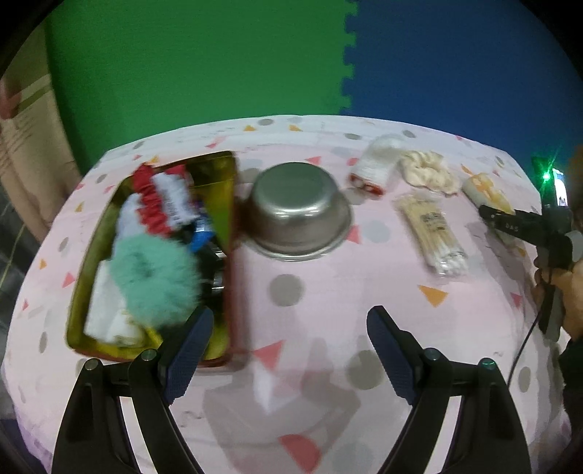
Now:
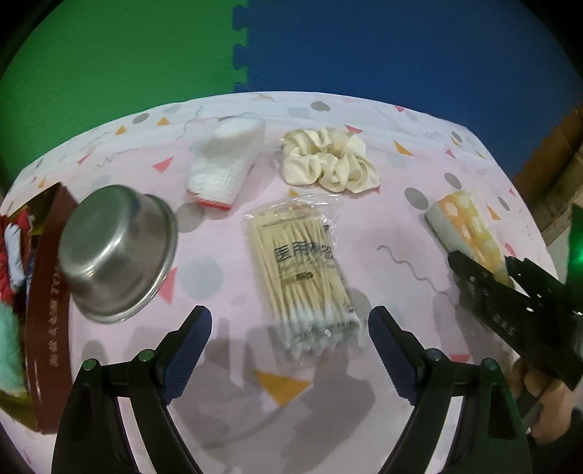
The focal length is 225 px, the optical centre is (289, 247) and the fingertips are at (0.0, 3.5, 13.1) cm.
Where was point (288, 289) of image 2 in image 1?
[434, 234]
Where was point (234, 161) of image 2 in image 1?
[390, 163]
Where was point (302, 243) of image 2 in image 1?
[435, 213]
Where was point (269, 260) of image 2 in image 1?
[419, 221]
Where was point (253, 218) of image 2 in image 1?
[399, 201]
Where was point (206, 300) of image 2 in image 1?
[384, 243]
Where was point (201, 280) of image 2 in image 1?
[378, 233]
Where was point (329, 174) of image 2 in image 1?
[434, 181]
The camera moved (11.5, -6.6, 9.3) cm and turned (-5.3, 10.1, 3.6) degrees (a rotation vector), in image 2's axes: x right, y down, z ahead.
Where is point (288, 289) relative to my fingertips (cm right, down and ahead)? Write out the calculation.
Same point in image 1: (434, 234)
Lens distortion: too large to triangulate
Estimated depth ≈ 13.2 cm
Right of the camera = (x - centre x) * depth / focal length = (288 - 289) * 13.2 / 225 = -0.1 cm
Down from the camera = (y - centre y) * depth / focal length = (289 - 247) * 13.2 / 225 = 2.5 cm
From the fingertips = (right, down, depth) - fingertips = (-0.1, 2.5, 13.2) - (0.0, 3.5, 13.1) = (-0.1, -1.0, 0.1) cm
If I closed now, would that point be between the fingertips? yes
